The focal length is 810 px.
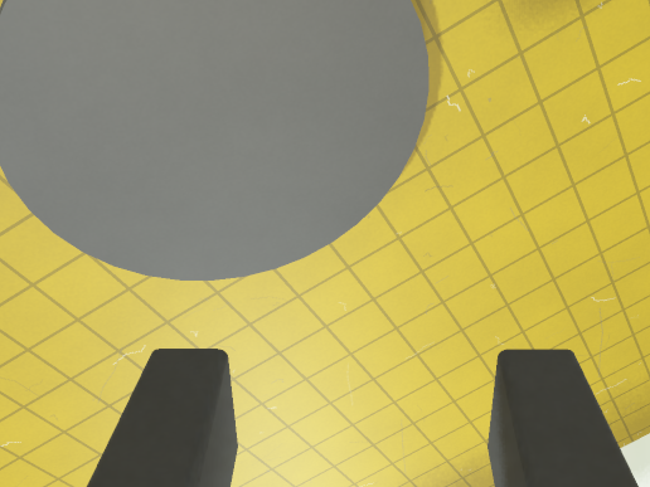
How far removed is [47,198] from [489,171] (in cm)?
10.0

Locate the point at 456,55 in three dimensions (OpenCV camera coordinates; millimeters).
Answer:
(28, -39, 172)

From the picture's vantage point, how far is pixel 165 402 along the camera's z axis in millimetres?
95

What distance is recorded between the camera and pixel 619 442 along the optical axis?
11.58 inches

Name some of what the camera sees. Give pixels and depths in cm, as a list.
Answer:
- coaster (204, 97): 16.0 cm

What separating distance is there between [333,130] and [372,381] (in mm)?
91

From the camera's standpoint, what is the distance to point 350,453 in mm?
257

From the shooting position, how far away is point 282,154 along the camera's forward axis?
6.79 inches

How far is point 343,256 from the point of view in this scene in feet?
0.659

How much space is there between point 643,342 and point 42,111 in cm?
19.4

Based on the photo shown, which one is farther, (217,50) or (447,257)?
(447,257)

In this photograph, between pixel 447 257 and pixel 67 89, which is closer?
pixel 67 89

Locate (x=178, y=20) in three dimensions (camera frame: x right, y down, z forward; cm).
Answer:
(-2.6, -4.0, 14.9)

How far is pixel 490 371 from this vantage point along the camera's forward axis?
0.809 feet

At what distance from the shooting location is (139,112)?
0.159 m

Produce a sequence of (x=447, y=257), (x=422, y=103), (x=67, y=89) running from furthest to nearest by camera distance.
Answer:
1. (x=447, y=257)
2. (x=422, y=103)
3. (x=67, y=89)

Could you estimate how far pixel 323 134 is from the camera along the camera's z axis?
0.563ft

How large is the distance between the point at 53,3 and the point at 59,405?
11.0 cm
